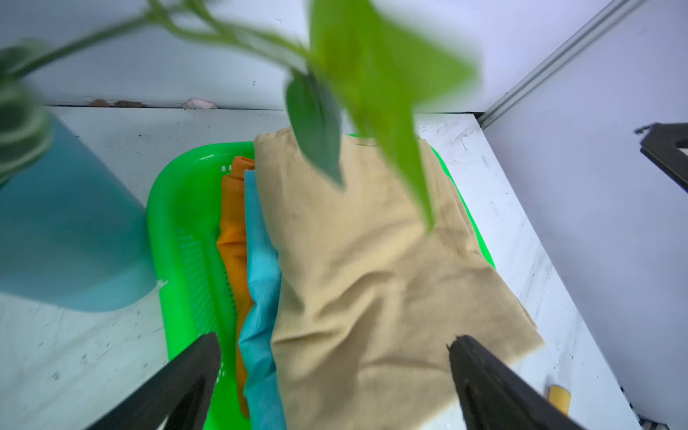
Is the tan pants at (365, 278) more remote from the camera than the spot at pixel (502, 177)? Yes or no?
no
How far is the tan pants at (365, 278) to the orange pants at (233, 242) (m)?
0.164 meters
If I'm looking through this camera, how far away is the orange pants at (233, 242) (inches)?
11.2 inches
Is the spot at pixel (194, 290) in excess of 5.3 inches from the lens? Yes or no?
yes
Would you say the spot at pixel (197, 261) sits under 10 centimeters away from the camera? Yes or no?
no
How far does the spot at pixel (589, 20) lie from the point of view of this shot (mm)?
459 millimeters
